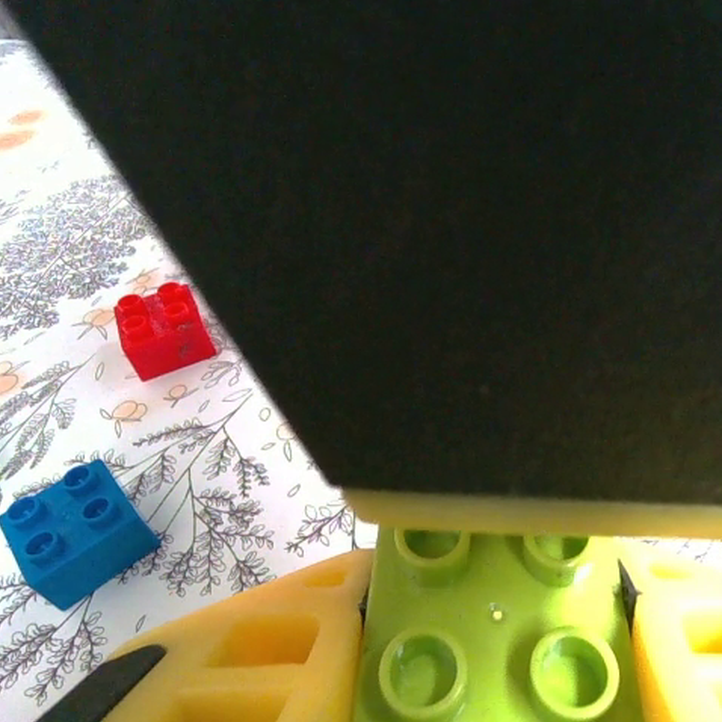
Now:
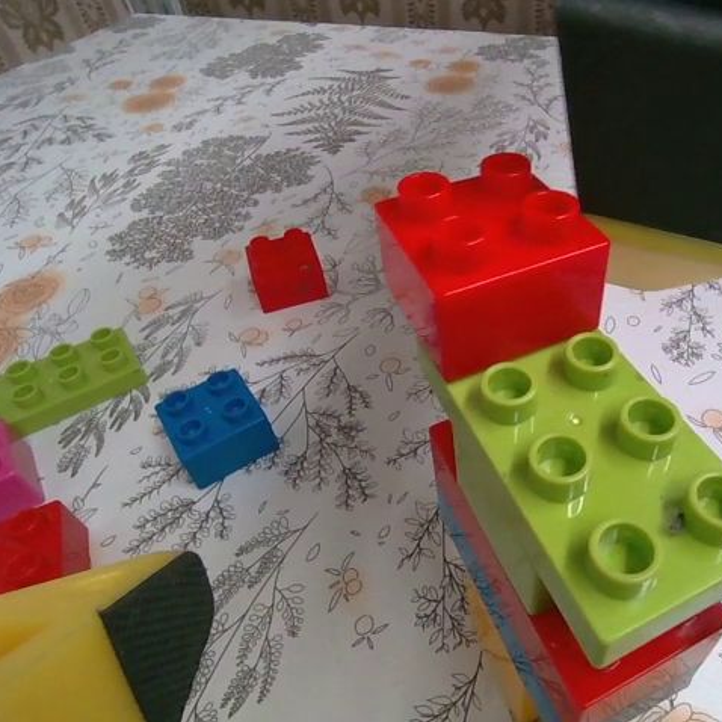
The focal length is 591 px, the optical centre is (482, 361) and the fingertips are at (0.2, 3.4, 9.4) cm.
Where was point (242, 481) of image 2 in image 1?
[115, 593]
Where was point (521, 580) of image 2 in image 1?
out of view
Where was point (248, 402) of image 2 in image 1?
[114, 500]
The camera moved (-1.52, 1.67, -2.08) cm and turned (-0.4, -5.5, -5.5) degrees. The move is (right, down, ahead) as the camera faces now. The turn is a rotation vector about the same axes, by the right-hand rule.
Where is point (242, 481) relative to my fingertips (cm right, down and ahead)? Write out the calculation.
Same point in image 1: (115, 593)
Lens distortion: small
With the camera's turn undone = (115, 593) rotated by (0.4, 5.5, 5.5) degrees = (171, 544)
Shift in x = 171 − 242 = -71 px
Pixels from centre = 171 − 482 = -311 px
Depth = (focal length × move right − pixels from centre × move ahead) / shift = (591 × (-1.52) − (-311) × (-2.08)) / (-71) = (-898.32 − 646.88) / (-71) = -1545.2 / (-71) = 21.8 cm
Right of the camera = (x − centre x) × depth / focal length = (242 − 482) × 21.8 / 591 = -8.9 cm
Down from the camera = (y − centre y) × depth / focal length = (481 − 361) × 21.8 / 591 = 4.4 cm
Offset = (right, down, depth) − fingertips = (-8.9, 4.4, 21.8) − (0.2, 3.4, 9.4) = (-9.1, 1.0, 12.4) cm
Would closing now pinch that exact spot? no
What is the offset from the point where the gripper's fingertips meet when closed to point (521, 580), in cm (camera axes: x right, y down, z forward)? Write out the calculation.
Same point in image 1: out of view, so can't triangulate
Estimated depth ≈ 9.9 cm
Right of the camera = (x − centre x) × depth / focal length = (521 − 482) × 9.9 / 591 = 0.7 cm
Down from the camera = (y − centre y) × depth / focal length = (580 − 361) × 9.9 / 591 = 3.7 cm
Offset = (right, down, depth) − fingertips = (0.7, 3.7, 9.9) − (0.2, 3.4, 9.4) = (0.5, 0.3, 0.5) cm
Would closing now pinch that exact spot? yes
